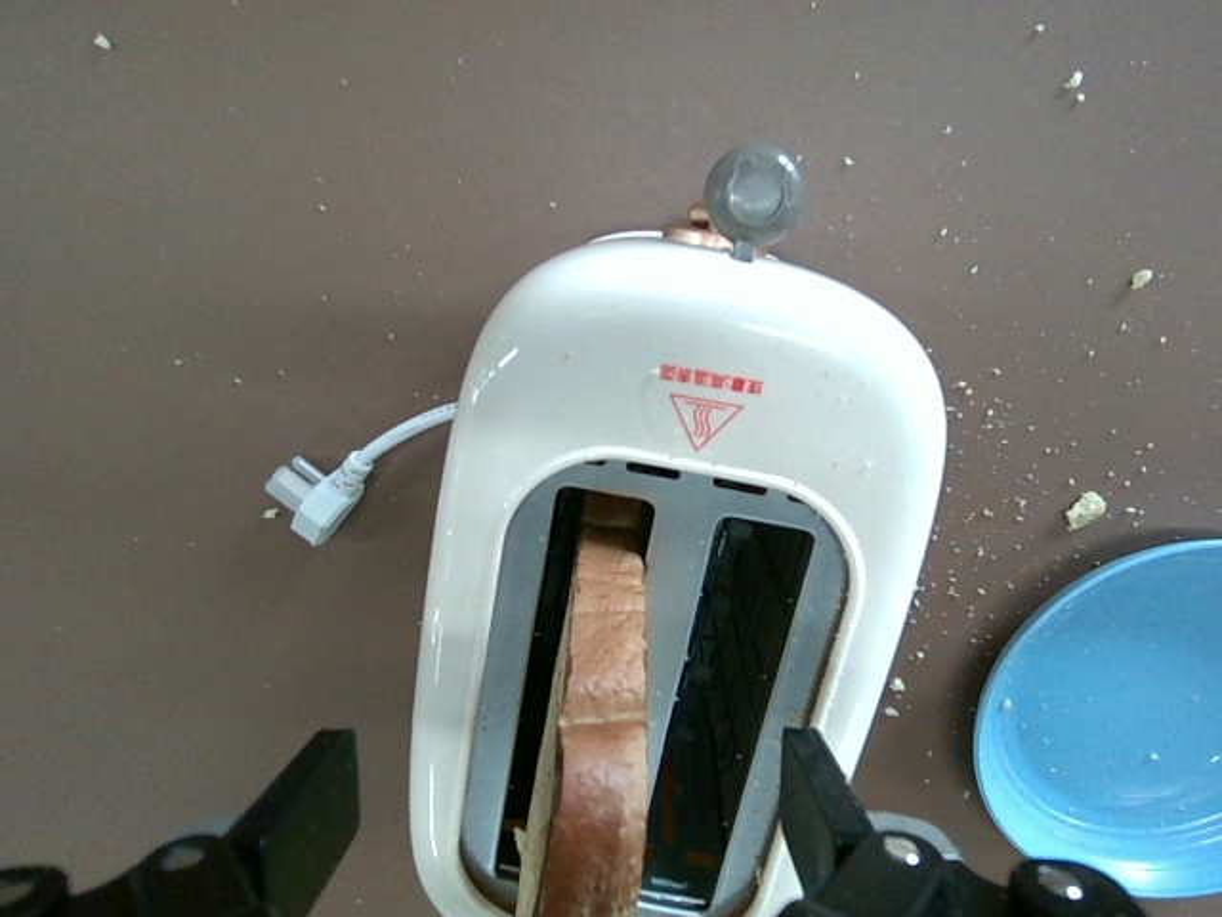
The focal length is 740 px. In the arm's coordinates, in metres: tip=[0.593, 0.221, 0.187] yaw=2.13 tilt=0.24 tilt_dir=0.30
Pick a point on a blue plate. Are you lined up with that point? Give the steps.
Blue plate: pixel (1100, 705)
Spot straight below the gripper: (570, 746)
Error right in the image ≈ 0.238 m
Error up in the image ≈ -0.122 m (as if seen from straight overhead; perspective puts the point's pixel above the landing spot)
Image right, in the arm's axes = (cos(yaw), sin(yaw)) = (cos(2.13), sin(2.13)) = (-0.531, 0.848)
Image up, in the arm's axes = (-sin(yaw), cos(yaw)) = (-0.848, -0.531)
Move = error right × image right + error up × image up = 0.238 × (-0.531, 0.848) + (-0.122) × (-0.848, -0.531) = (-0.023, 0.267) m
Goal = tip + move = (0.593, 0.221) + (-0.023, 0.267) = (0.570, 0.488) m
Length of the move = √((-0.023)² + 0.267²) = 0.268 m
Lined up (within 0.02 m)? 0.268 ≥ 0.02, so no
